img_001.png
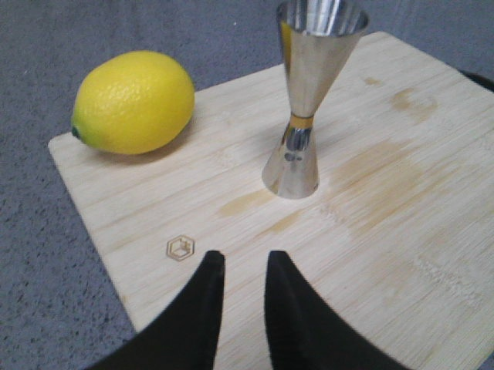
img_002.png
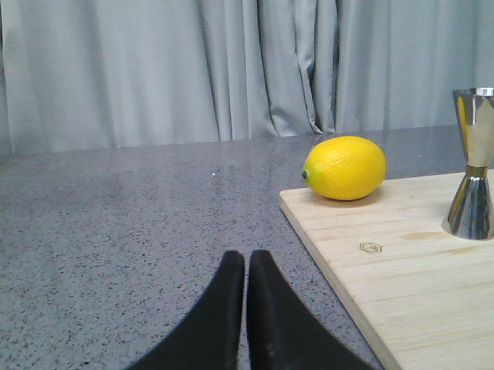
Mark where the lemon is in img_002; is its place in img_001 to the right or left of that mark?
left
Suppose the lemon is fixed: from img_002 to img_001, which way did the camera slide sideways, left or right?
right
